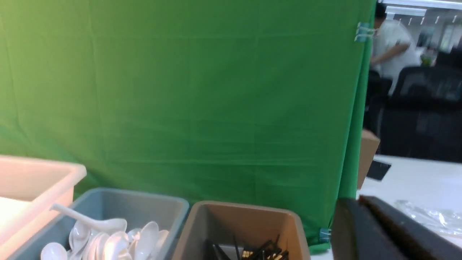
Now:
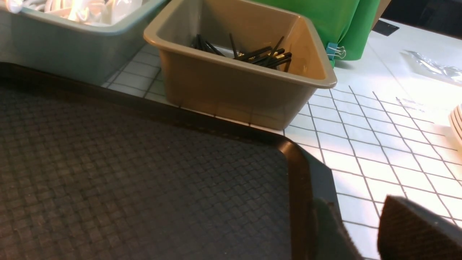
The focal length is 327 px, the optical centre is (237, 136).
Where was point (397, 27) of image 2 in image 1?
[389, 165]
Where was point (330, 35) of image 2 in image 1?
[319, 223]
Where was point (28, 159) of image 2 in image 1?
out of view
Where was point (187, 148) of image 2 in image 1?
out of view
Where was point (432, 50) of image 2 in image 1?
[426, 188]
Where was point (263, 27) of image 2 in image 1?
[261, 226]
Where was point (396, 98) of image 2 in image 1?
out of view
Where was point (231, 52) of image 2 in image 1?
[237, 249]
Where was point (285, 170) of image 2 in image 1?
out of view
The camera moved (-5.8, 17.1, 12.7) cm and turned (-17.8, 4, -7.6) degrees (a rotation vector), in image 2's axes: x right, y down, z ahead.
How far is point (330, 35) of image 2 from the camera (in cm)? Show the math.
Match in image 1: (319, 223)
Lens distortion: small
Corrected for the turn = (319, 223) rotated by (17.8, -4, 7.6) degrees = (288, 127)
Disparity in y = 127 − 35 = 92 px
Pixels from centre = 127 − 136 = -9 px
Depth = (focal length × move down − pixels from centre × move ahead) ÷ disparity = (327 × 17.1 − (-9) × 12.7) ÷ 92 = (5591.7 − (-114.3)) ÷ 92 = 5706 ÷ 92 = 62.0 cm
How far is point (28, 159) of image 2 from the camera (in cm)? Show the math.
Match in image 1: out of view, so can't triangulate
Depth by eye ≈ 28.9 cm
